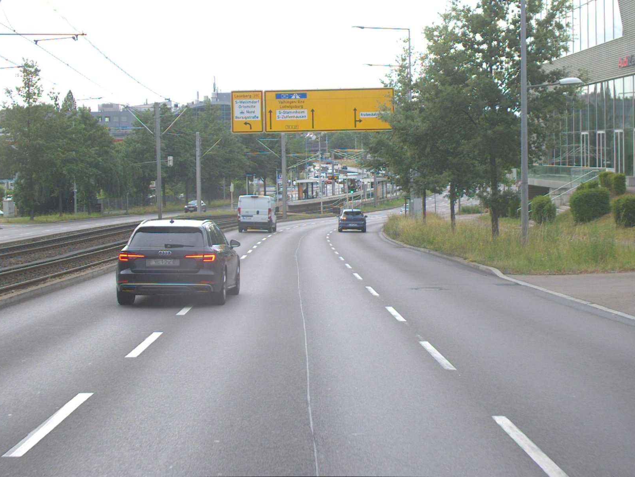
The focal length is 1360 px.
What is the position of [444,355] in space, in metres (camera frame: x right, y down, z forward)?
(1.36, 1.24, 14.57)

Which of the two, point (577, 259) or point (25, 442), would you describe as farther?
point (577, 259)

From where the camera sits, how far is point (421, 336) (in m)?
16.7

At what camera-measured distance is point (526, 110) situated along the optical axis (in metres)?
41.8

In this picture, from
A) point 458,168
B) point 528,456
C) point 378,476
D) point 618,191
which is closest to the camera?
point 378,476

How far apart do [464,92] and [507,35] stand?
2.30 metres

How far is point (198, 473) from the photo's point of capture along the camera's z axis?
7.95m

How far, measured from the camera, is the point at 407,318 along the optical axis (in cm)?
1948

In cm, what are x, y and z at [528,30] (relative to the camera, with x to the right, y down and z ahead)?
(661, -643, 4255)

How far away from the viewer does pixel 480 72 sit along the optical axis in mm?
44641

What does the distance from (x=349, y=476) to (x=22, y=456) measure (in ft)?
6.84

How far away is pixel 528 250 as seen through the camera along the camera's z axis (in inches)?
1433

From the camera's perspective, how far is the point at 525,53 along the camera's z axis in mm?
43357

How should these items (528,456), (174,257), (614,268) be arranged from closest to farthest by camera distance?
(528,456), (174,257), (614,268)

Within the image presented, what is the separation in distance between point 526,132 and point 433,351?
27.4 metres

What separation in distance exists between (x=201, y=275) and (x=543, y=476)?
1332 centimetres

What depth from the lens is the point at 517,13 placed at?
42.6m

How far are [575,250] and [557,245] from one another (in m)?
0.49

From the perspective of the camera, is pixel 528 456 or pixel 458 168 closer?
pixel 528 456

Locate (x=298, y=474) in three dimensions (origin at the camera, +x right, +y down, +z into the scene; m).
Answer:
(-0.11, 1.39, 8.08)

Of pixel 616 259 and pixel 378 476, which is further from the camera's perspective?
pixel 616 259

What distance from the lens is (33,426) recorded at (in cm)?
972

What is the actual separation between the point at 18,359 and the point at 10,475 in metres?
6.27
